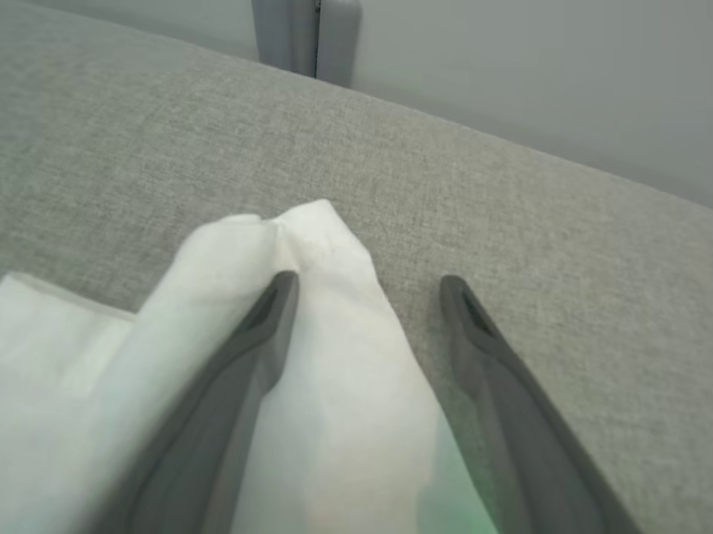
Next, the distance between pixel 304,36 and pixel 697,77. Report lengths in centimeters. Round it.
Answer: 38cm
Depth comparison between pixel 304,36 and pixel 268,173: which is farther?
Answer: pixel 304,36
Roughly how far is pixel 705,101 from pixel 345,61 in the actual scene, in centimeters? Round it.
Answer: 36cm
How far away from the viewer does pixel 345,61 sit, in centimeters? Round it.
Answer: 40cm
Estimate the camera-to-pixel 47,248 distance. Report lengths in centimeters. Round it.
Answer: 11cm
